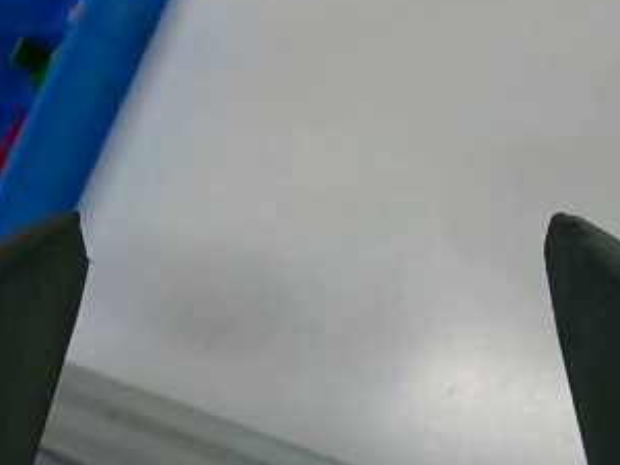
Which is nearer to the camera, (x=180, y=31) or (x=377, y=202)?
(x=377, y=202)

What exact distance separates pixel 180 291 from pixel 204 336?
51mm

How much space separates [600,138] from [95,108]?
47.6cm

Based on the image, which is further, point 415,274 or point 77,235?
point 415,274

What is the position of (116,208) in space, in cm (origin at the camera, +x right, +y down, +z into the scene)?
(-17.5, -2.3, 74.2)

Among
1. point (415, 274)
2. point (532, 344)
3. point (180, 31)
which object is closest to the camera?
point (532, 344)

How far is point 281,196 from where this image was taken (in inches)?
25.16

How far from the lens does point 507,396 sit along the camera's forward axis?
487 mm

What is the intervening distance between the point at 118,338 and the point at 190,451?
12.6cm

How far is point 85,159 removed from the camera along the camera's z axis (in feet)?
2.540

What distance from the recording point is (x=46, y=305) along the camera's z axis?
136mm

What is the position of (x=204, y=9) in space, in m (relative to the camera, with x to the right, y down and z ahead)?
(-0.103, -0.220, 0.780)

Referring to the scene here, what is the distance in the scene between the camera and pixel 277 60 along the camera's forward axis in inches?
27.47

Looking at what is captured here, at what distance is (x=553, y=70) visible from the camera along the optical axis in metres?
0.542

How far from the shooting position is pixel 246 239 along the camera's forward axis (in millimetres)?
644

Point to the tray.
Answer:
(27, 105)

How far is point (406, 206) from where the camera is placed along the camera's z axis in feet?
1.873

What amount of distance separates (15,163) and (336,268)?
31.7 cm
